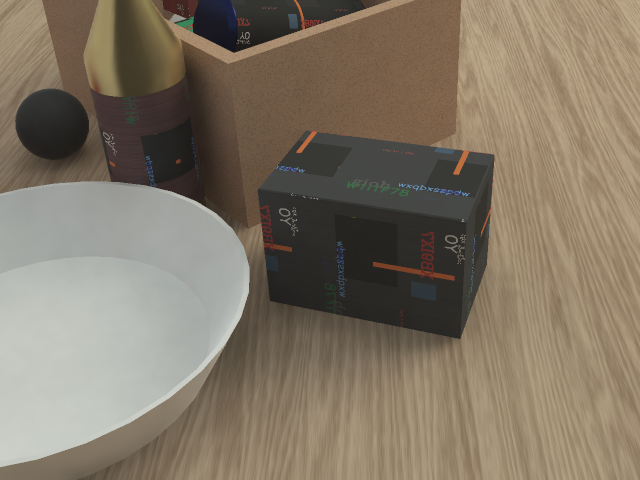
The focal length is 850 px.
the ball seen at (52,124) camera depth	640 mm
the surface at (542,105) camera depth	709 mm
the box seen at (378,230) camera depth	453 mm
